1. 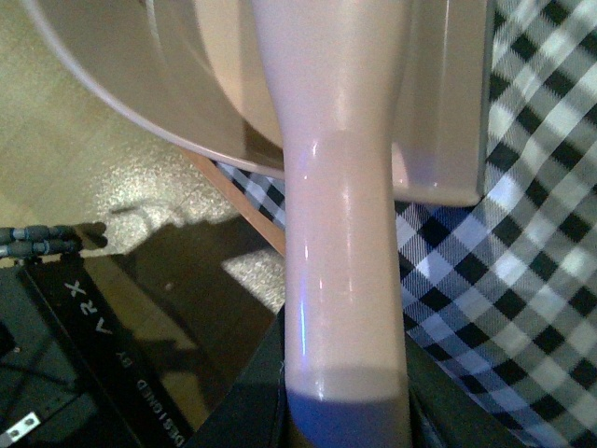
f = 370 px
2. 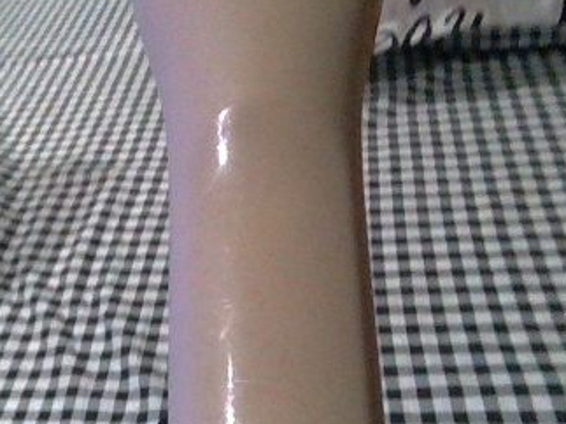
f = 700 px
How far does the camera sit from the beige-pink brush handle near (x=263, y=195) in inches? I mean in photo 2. 3.1 inches
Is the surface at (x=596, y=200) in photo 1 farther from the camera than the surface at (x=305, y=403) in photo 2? yes
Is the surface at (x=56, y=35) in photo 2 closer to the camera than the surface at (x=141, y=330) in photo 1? no
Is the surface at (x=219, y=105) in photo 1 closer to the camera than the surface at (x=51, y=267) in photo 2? yes
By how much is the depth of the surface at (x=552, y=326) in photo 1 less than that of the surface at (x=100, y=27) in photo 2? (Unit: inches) 36.4 inches
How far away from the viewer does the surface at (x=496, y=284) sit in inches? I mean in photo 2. 22.7 inches
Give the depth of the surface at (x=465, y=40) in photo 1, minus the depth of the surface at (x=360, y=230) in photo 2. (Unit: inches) 2.4 inches
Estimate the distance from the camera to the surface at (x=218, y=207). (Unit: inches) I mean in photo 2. 3.1 inches
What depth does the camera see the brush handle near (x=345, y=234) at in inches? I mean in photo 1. 3.0 inches
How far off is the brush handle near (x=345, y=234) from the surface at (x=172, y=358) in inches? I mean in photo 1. 27.4 inches
